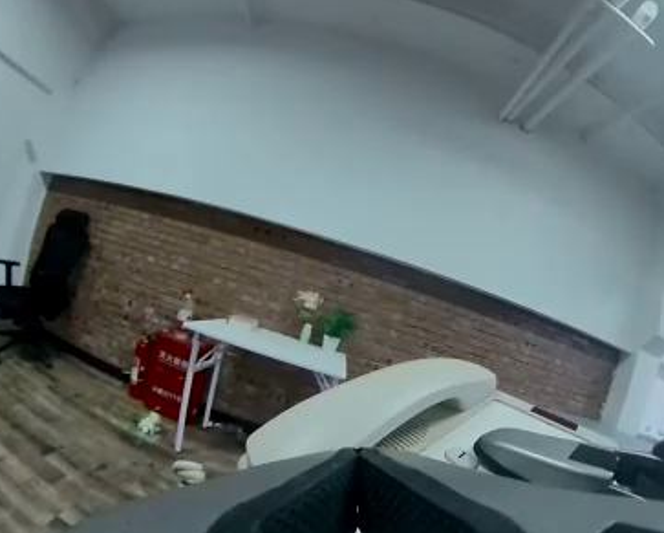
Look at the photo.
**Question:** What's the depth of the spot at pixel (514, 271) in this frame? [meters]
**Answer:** 1.648

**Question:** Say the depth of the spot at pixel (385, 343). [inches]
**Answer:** 68.3

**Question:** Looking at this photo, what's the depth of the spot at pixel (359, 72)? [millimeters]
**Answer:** 1889

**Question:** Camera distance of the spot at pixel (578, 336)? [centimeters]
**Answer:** 168.5

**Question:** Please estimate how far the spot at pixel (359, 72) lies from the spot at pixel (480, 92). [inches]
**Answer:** 36.3

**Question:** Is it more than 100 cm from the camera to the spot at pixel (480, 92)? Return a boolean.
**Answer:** True

